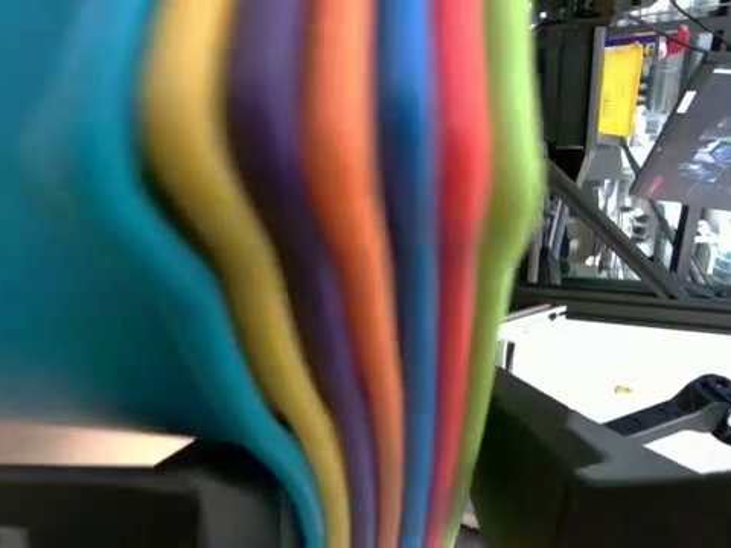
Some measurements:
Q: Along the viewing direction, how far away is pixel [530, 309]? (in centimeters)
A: 64.0 centimeters
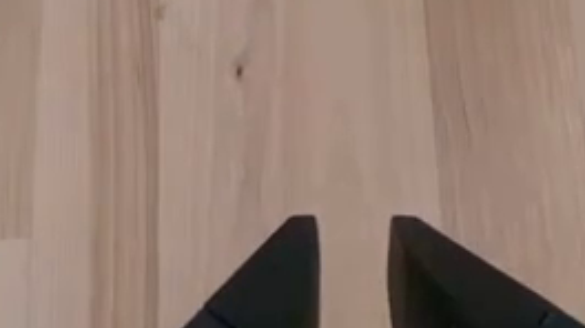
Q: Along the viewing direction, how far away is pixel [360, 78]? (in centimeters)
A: 22.9 centimeters
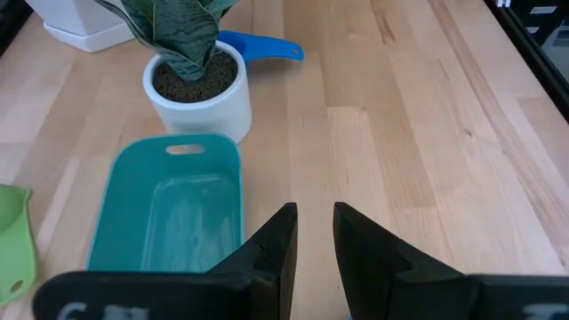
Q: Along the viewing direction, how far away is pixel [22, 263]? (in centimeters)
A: 25.3 centimeters
